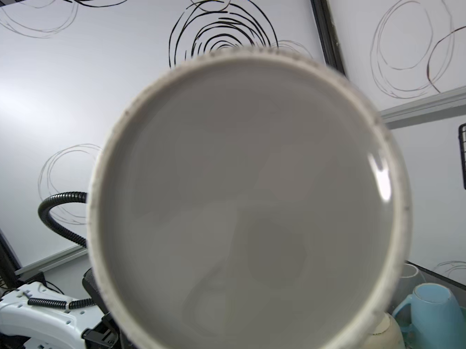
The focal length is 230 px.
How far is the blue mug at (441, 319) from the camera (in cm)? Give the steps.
True size ~ 10.8 cm
Endpoints: (418, 344), (457, 303)
Apparent size = sqrt((457 - 418)**2 + (344 - 303)**2) = 57 px
Distance = focal length * true size / apparent size = 230 * 10.8 / 57 = 43.6 cm
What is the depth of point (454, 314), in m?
0.412
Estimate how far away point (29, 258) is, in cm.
61.6
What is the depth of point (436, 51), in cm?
47.4
